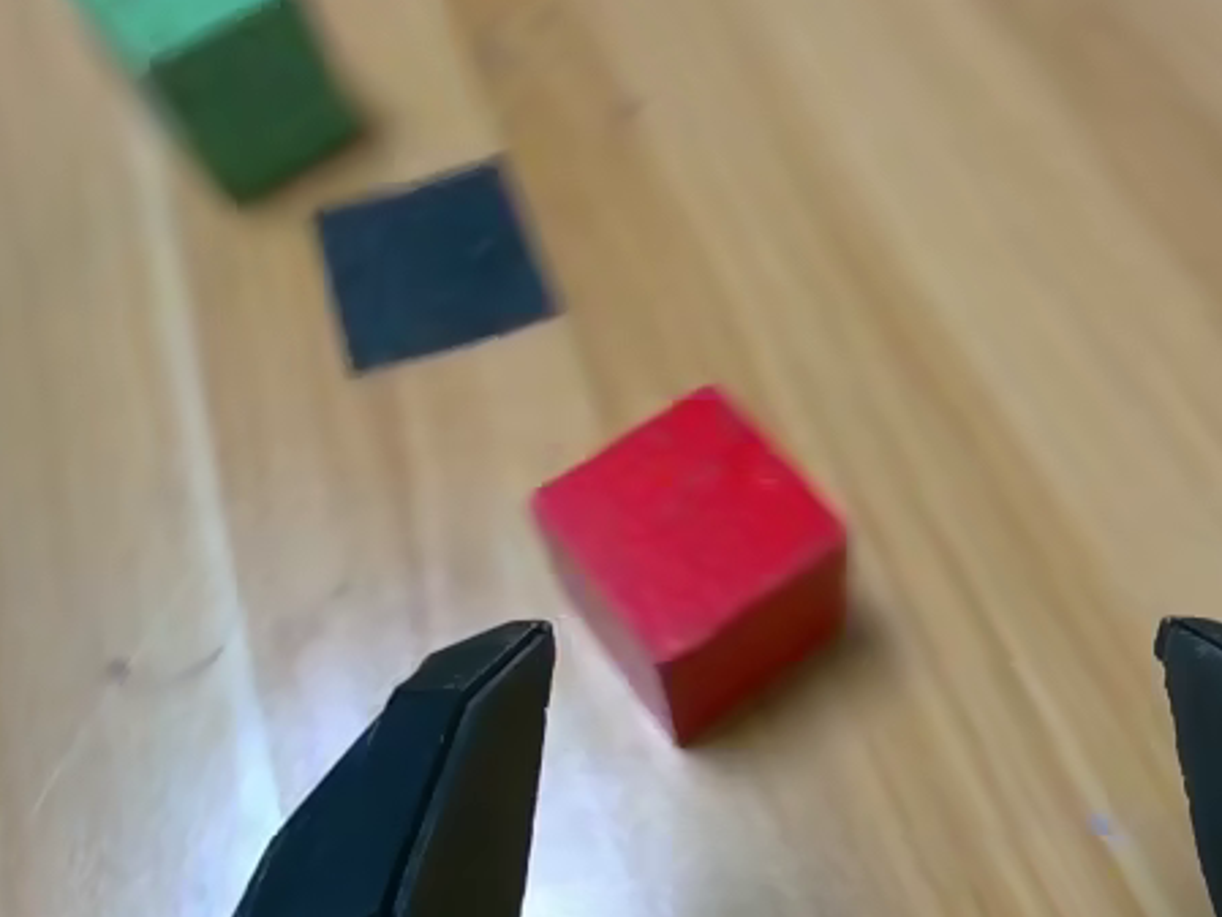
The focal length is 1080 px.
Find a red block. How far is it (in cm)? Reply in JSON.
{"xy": [695, 559], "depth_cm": 16.9}
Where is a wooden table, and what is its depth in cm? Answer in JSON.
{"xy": [1198, 262], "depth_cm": 24.7}
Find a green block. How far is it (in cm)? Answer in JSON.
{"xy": [221, 66], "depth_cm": 23.4}
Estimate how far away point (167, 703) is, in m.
0.20
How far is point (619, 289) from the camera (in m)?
0.24
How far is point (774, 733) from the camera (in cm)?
19.7
